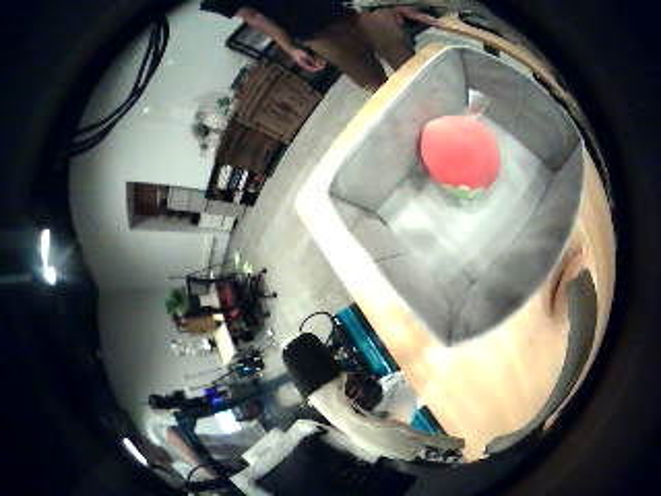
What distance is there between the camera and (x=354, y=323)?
1.364 ft

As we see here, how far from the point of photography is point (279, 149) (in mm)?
1938

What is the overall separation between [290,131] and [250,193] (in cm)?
119.4

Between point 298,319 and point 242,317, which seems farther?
point 242,317

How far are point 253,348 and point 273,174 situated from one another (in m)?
3.031

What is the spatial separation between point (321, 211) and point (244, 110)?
1842mm

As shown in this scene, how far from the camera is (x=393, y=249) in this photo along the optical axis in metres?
0.216

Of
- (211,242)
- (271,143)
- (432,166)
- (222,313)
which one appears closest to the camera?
(432,166)

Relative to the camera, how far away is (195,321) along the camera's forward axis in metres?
1.877

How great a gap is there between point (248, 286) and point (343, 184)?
8.901ft

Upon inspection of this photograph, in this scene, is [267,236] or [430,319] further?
[267,236]

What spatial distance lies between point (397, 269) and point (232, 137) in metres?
2.179

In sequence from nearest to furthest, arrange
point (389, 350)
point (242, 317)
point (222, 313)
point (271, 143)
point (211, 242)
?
1. point (389, 350)
2. point (222, 313)
3. point (271, 143)
4. point (242, 317)
5. point (211, 242)

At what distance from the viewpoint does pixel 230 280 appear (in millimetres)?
1841

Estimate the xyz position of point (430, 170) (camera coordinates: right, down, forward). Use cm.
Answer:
(15.3, -11.1, 19.7)

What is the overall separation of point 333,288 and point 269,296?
3.281 feet

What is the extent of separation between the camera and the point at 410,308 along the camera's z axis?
0.412 feet

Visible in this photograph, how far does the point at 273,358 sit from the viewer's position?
2.033 metres

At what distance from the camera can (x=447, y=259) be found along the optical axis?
219 millimetres

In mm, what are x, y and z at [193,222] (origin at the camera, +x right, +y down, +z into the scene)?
(-2542, -397, 2296)

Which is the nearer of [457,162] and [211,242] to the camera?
[457,162]

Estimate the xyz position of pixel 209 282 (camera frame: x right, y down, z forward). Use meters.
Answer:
(-1.469, 0.473, 1.582)

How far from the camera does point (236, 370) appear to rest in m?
2.176
